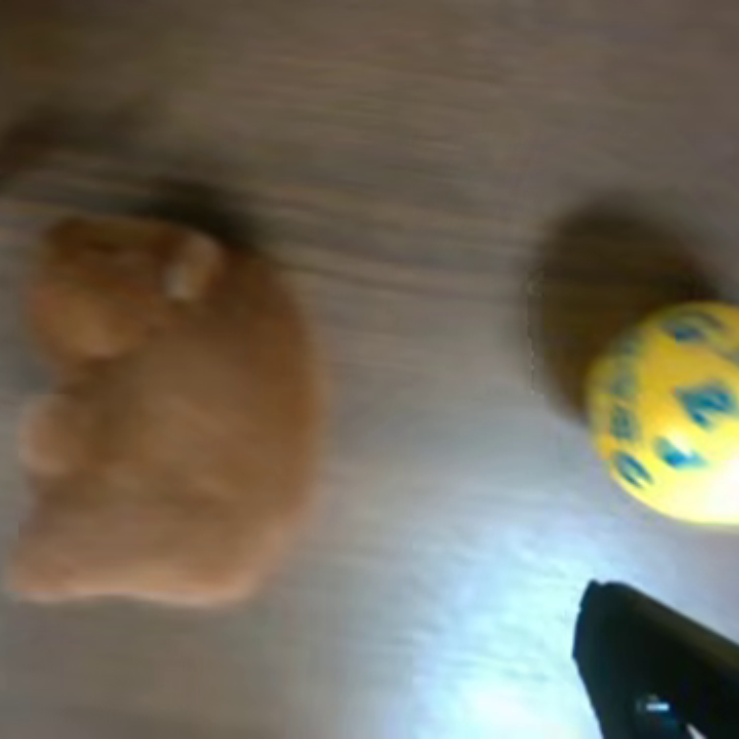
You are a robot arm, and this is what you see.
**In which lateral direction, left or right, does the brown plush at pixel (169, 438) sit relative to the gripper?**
Left

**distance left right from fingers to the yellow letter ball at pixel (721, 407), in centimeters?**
Right 11.8 centimeters

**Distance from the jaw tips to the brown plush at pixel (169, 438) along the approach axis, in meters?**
0.076 meters

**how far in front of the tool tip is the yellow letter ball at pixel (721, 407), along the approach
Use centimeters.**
8.4 centimeters

